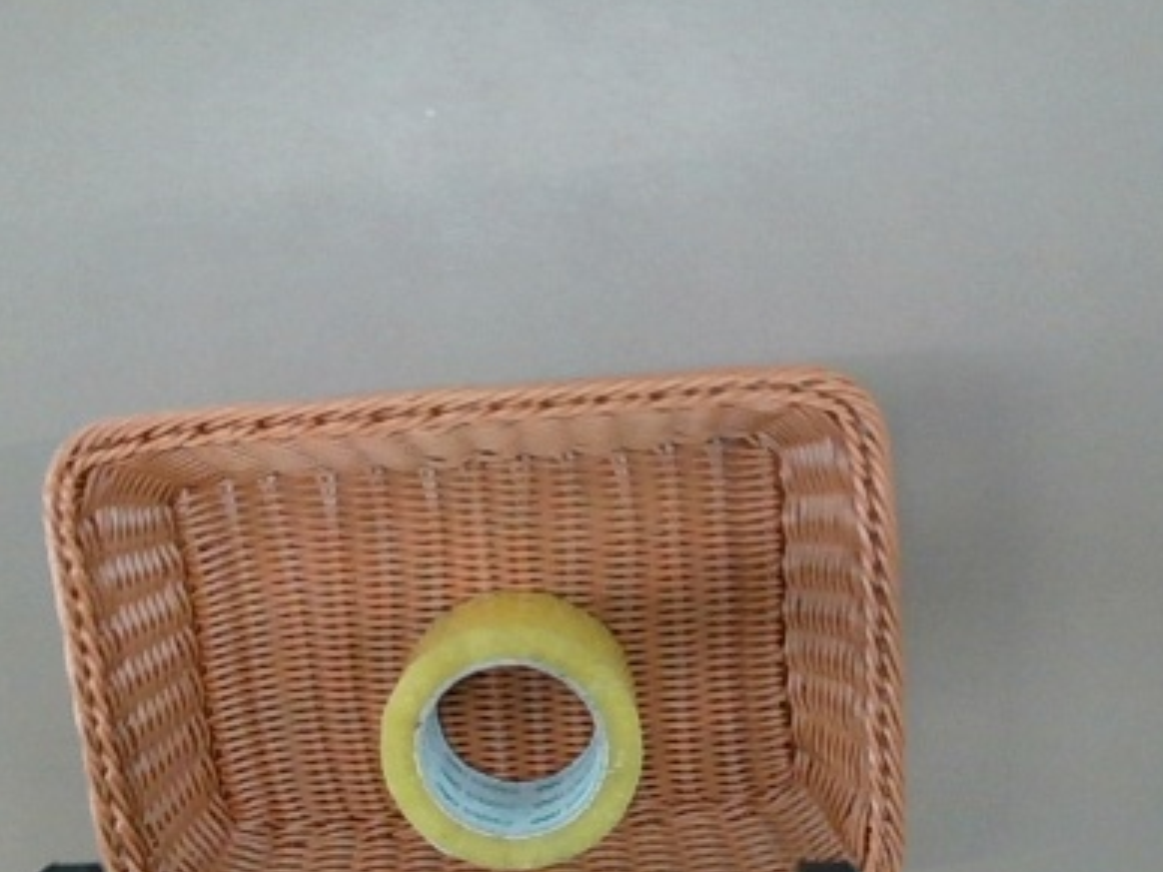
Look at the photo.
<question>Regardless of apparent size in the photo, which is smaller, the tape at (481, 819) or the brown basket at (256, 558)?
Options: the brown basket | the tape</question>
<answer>the tape</answer>
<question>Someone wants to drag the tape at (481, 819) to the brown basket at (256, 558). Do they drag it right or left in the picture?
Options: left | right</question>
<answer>left</answer>
